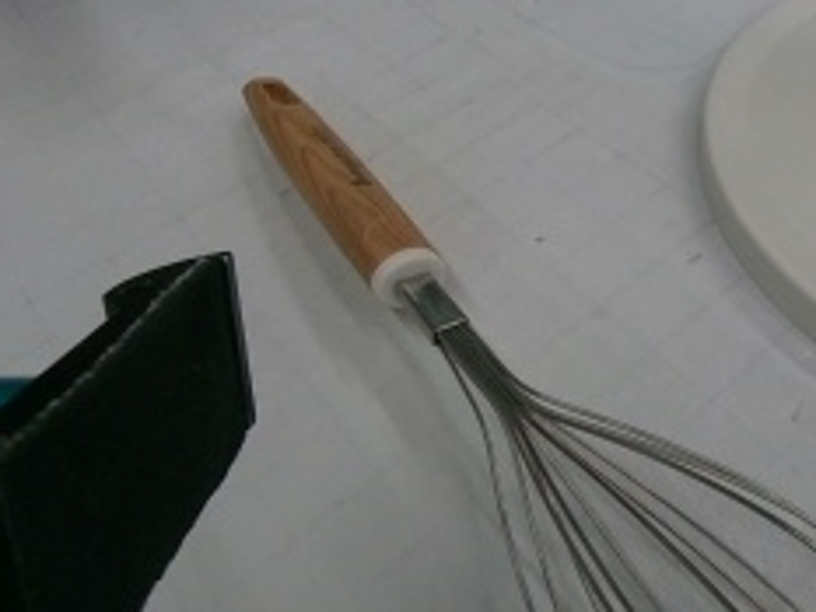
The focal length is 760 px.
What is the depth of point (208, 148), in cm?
26.5
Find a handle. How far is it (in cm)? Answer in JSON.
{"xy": [379, 239], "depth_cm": 19.3}
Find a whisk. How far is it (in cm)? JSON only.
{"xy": [653, 589], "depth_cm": 15.6}
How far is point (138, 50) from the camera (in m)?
0.312
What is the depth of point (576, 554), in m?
0.162
